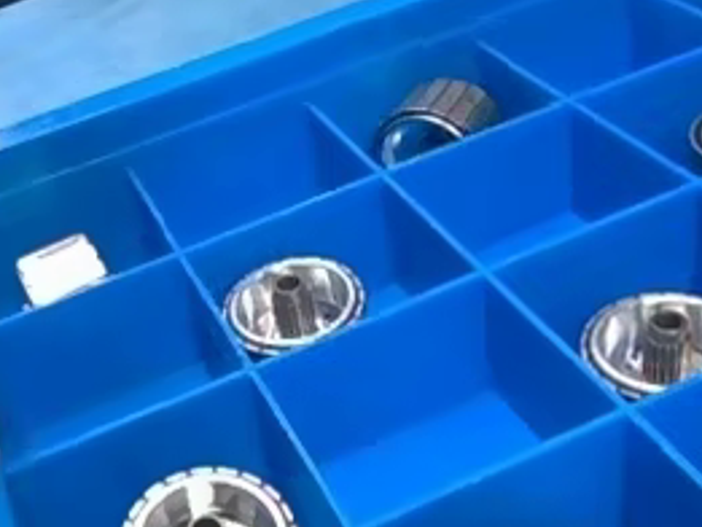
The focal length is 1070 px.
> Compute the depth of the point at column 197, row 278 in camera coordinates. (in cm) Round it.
25cm
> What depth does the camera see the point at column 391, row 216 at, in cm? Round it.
27cm
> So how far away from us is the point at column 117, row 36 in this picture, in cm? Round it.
49cm
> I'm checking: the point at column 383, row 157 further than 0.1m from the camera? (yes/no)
Yes
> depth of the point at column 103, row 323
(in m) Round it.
0.25m
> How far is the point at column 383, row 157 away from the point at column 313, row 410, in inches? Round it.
4in
